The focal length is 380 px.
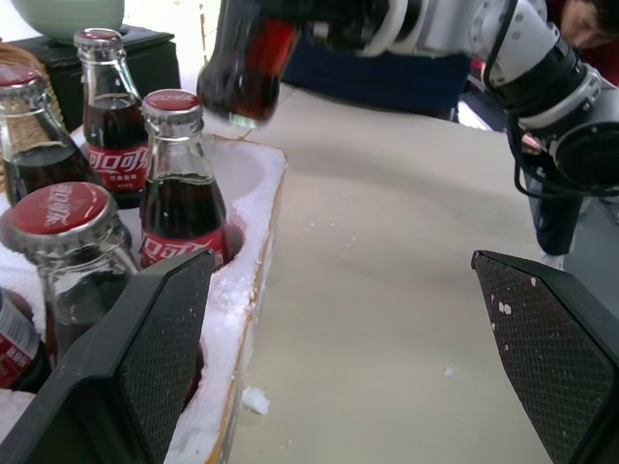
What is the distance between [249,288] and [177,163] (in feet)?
0.239

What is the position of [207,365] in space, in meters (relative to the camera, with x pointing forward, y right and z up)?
(0.168, -0.045, -0.058)

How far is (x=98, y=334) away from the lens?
6.2cm

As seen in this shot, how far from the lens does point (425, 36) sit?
0.891 ft

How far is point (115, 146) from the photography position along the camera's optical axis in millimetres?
263

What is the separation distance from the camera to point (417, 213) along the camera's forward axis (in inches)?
17.27

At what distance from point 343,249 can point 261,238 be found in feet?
0.516

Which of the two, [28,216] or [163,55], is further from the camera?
[163,55]

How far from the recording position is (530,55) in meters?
0.266

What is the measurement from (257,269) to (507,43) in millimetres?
233

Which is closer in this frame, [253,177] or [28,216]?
[28,216]

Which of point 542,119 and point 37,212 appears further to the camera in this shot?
point 542,119

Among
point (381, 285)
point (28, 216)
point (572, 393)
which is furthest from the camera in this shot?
point (381, 285)

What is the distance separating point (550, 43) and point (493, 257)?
9.89 inches

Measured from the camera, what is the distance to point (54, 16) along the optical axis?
0.451 metres

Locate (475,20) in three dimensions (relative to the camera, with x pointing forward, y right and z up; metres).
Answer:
(0.266, 0.116, 0.150)

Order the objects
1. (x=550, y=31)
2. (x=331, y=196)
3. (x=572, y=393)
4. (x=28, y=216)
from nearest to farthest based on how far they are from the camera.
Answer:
(x=572, y=393) → (x=28, y=216) → (x=550, y=31) → (x=331, y=196)

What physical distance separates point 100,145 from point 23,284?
112 millimetres

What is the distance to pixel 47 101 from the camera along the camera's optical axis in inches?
7.60

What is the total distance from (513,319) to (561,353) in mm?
16

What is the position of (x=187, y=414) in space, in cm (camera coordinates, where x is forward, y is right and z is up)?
(15.2, -4.9, -7.2)

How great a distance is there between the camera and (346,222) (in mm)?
410

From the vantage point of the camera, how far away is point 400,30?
0.253m
